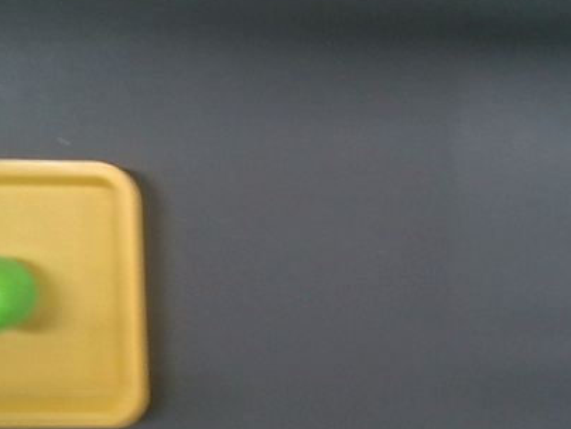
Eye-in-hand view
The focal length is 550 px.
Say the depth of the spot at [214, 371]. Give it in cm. 56.9 centimeters
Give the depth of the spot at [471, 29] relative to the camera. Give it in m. 0.548 meters
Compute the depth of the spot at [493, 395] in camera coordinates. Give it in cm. 57.5 centimeters
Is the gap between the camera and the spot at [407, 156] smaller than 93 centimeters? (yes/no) yes
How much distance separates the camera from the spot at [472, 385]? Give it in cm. 57.4 centimeters
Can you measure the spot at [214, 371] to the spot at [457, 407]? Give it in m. 0.268 meters
